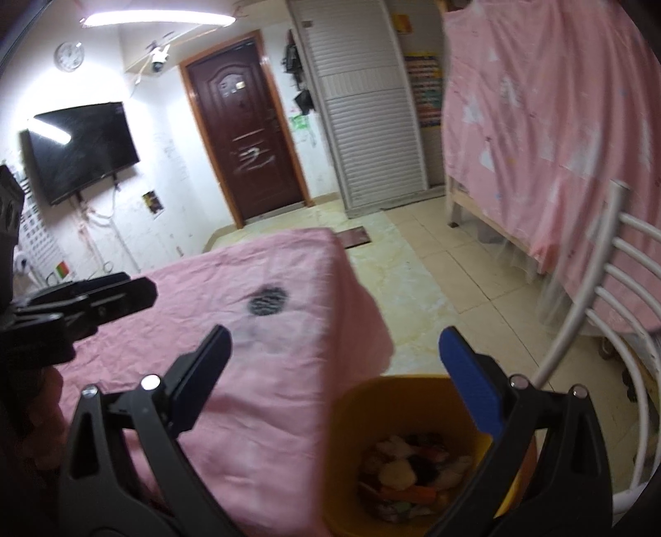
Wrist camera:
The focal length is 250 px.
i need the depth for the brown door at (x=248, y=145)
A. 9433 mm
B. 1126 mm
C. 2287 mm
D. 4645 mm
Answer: C
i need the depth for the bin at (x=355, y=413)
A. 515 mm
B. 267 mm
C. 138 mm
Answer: B
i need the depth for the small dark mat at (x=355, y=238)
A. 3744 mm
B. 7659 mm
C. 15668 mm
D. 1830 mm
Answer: D
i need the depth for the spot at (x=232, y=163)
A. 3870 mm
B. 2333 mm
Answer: B
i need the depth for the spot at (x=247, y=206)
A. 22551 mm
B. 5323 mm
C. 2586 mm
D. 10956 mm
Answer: C
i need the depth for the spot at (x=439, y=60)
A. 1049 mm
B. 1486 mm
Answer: B
